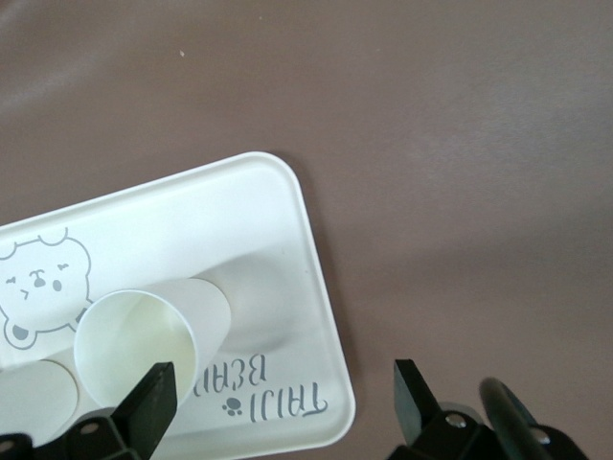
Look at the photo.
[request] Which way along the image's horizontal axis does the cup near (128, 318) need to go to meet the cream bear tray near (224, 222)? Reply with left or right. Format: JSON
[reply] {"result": "right"}
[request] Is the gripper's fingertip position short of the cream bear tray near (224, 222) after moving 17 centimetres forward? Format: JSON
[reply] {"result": false}
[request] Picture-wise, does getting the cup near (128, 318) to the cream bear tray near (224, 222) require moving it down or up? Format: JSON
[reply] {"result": "up"}
